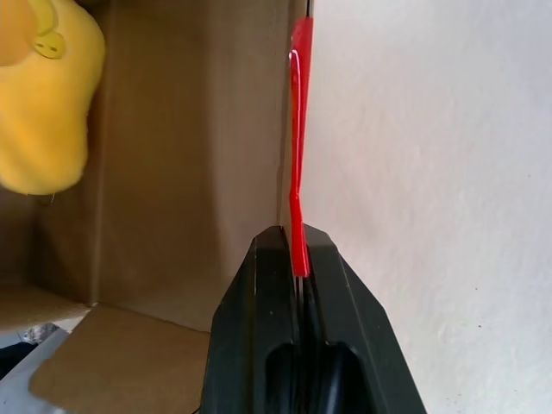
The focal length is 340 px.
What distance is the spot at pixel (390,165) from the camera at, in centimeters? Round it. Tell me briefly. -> The estimated depth of the spot at pixel (390,165) from the camera is 14cm.
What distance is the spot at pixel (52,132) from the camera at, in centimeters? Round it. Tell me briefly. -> The estimated depth of the spot at pixel (52,132) from the camera is 15cm.
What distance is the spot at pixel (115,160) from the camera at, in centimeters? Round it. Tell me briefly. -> The estimated depth of the spot at pixel (115,160) from the camera is 17cm.
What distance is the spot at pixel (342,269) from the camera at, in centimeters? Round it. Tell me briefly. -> The estimated depth of the spot at pixel (342,269) from the camera is 7cm.
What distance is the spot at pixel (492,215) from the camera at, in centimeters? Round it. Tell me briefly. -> The estimated depth of the spot at pixel (492,215) from the camera is 13cm.
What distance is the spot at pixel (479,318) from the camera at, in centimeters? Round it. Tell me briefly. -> The estimated depth of the spot at pixel (479,318) from the camera is 13cm.
